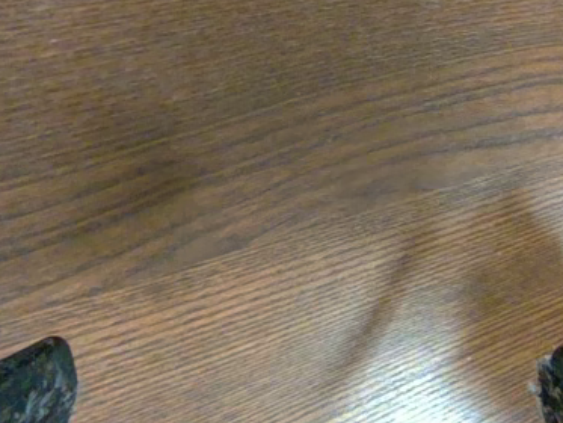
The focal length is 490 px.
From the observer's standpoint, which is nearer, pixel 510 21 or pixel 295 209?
pixel 295 209

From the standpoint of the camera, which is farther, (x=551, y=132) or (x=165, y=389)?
(x=551, y=132)

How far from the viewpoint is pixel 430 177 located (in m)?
0.176

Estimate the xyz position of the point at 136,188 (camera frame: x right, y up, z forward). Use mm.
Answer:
(-42, 7, 146)

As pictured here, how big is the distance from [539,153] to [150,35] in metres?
0.154

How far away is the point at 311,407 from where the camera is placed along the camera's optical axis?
0.524 feet

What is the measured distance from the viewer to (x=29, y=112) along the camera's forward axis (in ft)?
0.454

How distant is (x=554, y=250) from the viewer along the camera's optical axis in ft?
0.631

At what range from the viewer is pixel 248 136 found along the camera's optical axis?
0.156 m

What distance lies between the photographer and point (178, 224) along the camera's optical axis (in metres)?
0.149

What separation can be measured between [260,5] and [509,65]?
0.339ft

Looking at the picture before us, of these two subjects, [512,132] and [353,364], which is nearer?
[353,364]

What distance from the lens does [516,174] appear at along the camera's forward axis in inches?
7.39

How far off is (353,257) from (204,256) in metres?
0.050

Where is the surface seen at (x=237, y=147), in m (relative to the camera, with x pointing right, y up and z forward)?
(-0.013, 0.020, 0.155)

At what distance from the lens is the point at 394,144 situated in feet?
0.563

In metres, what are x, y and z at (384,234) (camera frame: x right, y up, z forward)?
(0.036, -0.008, 0.169)

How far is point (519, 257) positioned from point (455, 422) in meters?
0.067

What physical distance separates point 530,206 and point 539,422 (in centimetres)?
8.5

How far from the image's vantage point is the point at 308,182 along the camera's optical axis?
162mm

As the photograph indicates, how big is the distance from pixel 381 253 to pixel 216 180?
6.1 cm
